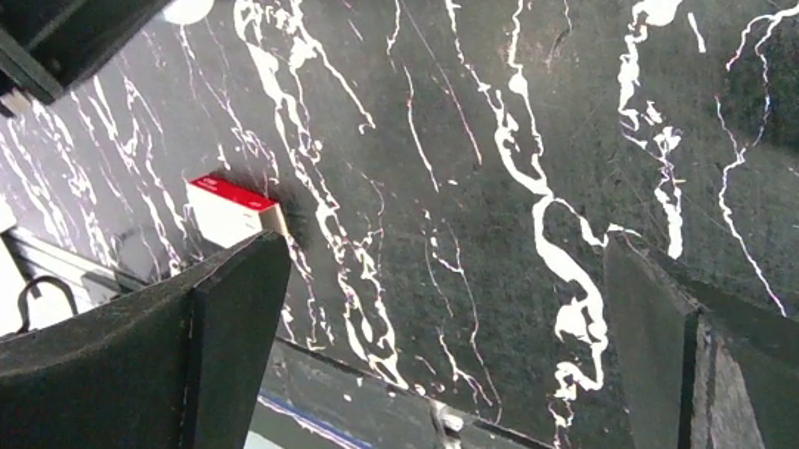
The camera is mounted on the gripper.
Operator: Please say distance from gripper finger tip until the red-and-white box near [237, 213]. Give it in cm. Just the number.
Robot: 23.4
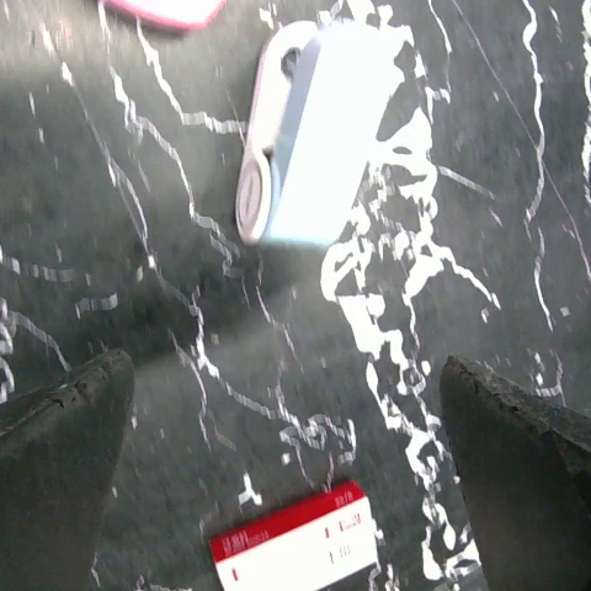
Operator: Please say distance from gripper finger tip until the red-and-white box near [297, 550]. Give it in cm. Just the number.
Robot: 11.3
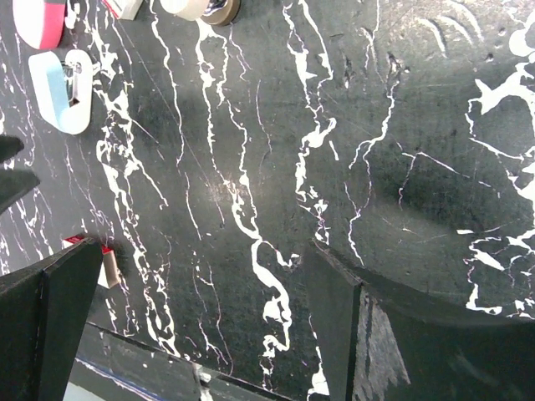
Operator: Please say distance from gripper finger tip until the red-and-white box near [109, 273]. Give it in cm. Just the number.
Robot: 24.0
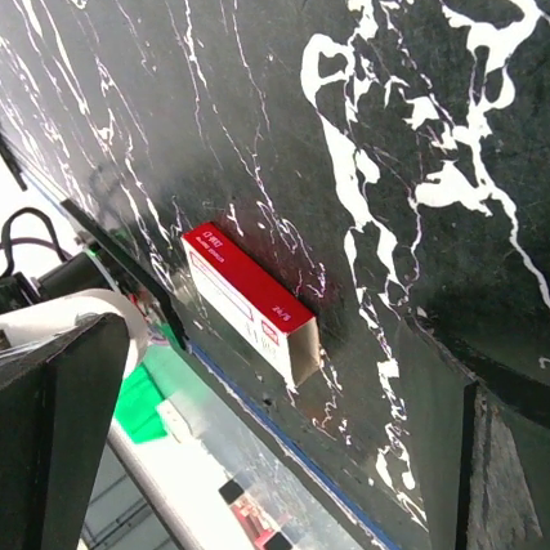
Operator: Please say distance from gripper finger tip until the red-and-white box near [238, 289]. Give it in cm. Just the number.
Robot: 6.4
